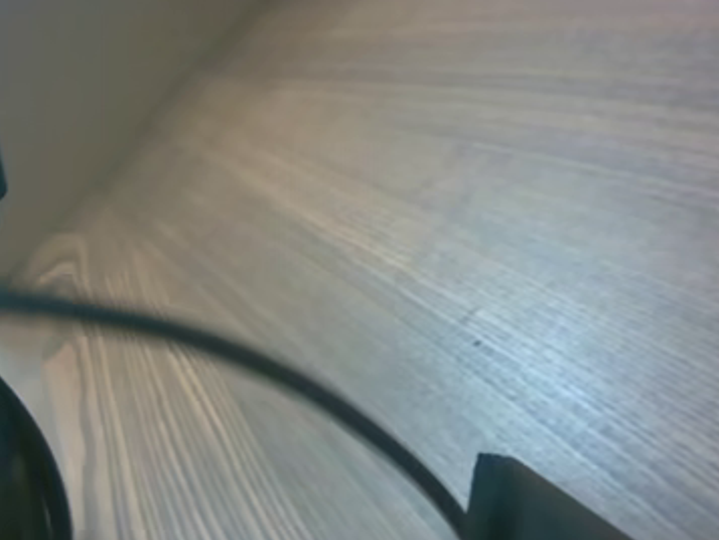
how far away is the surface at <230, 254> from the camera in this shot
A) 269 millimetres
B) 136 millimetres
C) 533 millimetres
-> C)
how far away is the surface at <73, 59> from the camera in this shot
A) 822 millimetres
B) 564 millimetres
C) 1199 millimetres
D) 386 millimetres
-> A)
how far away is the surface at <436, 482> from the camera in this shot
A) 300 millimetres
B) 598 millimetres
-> A)
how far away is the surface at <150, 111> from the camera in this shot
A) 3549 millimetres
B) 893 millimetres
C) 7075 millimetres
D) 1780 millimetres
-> B)
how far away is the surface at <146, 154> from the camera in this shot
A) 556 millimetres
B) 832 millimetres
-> B)
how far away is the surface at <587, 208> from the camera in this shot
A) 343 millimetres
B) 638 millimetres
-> A)
